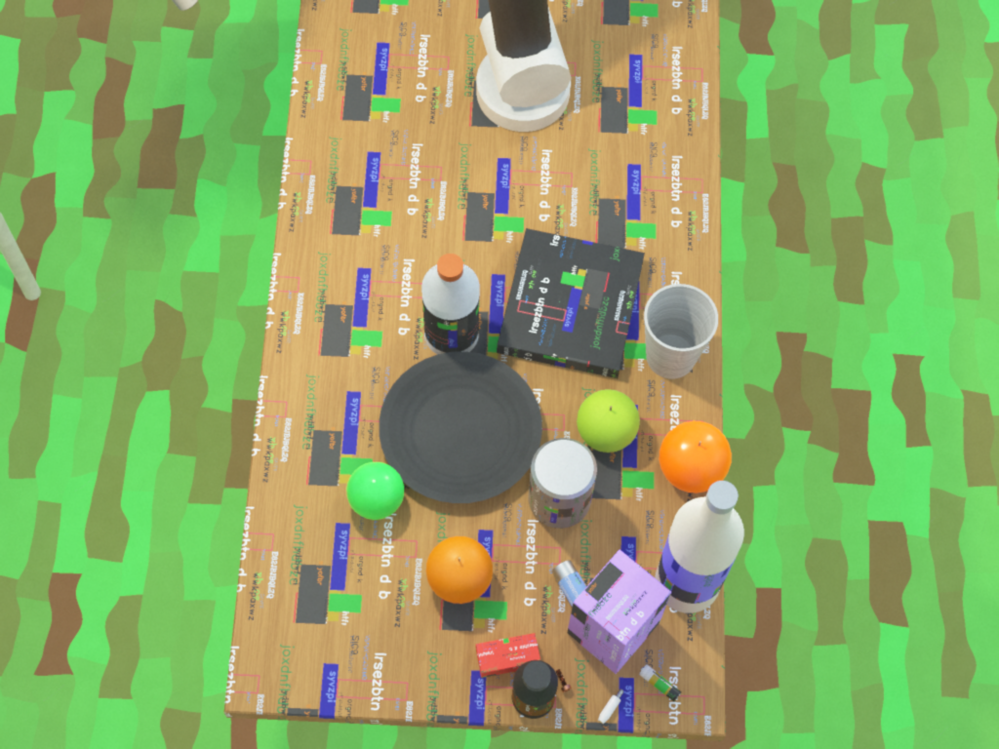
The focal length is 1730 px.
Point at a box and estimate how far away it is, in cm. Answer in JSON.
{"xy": [506, 654], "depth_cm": 194.3}
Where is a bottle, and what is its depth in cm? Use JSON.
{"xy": [451, 306], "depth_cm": 198.8}
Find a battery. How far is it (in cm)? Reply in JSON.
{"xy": [569, 580], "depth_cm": 197.5}
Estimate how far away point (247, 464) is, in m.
2.844
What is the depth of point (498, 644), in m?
1.948
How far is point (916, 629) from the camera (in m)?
2.753
